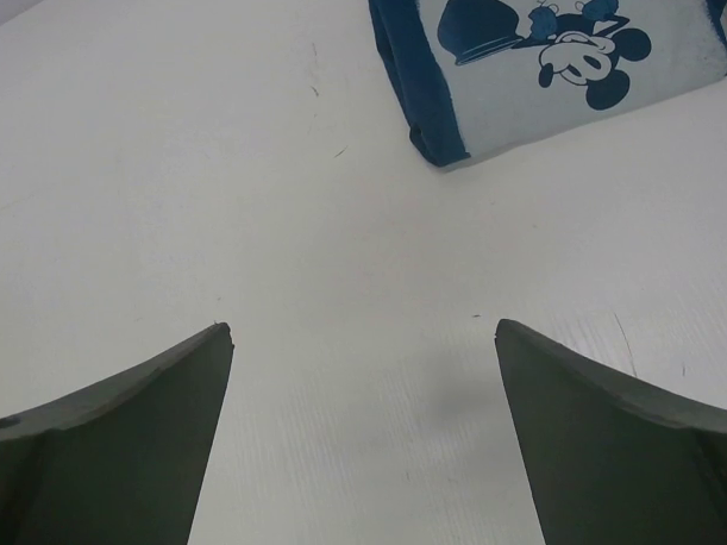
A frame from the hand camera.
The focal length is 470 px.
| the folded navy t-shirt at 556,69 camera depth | 31.1 cm |
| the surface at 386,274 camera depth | 35.3 cm |
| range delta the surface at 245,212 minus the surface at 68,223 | -6.4 cm |
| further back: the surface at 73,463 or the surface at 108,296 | the surface at 108,296 |
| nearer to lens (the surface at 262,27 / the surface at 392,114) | the surface at 392,114 |
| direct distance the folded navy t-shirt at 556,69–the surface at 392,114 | 12.8 cm |
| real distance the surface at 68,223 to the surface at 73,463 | 48.1 cm |
